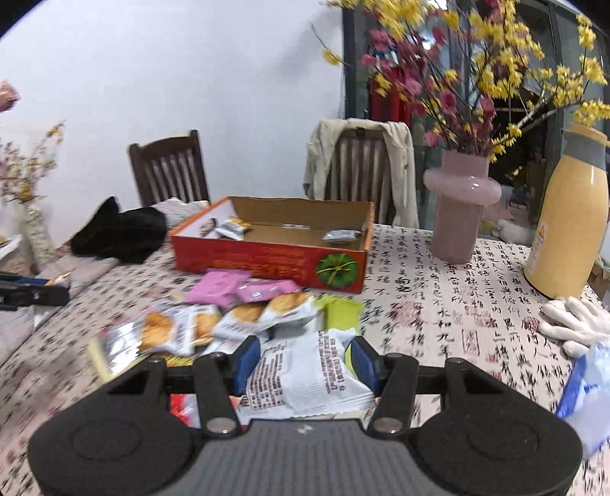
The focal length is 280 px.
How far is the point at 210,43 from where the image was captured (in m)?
1.039

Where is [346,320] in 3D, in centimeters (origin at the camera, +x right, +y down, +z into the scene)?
(4.5, 5.1, 31.7)

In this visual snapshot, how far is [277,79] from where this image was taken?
59.48 inches

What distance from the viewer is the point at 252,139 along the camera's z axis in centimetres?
168.6

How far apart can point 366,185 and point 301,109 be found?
0.812 meters

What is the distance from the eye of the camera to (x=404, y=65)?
344 mm

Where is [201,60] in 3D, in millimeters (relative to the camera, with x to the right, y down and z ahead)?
(-517, -1057, 1025)

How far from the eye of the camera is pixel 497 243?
540 mm

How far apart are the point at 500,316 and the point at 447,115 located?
31.8 centimetres

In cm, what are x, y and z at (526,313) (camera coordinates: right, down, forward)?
(33.4, 5.8, 33.3)

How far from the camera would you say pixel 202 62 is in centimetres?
103.7

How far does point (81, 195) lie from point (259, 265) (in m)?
0.729

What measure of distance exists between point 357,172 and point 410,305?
1036mm

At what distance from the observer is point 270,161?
70.30 inches

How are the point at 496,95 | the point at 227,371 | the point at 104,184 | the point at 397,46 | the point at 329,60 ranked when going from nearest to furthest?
the point at 227,371, the point at 496,95, the point at 397,46, the point at 329,60, the point at 104,184

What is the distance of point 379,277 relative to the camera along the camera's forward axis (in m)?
0.432

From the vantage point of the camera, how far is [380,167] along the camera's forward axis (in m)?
1.202

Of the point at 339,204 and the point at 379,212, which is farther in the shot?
the point at 379,212

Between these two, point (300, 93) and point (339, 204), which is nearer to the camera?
point (339, 204)

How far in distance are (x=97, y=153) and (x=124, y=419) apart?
100.0 centimetres

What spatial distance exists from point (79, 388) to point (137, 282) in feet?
0.759

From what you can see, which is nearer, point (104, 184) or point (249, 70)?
point (104, 184)

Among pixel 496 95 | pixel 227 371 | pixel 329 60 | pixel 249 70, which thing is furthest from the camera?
pixel 249 70
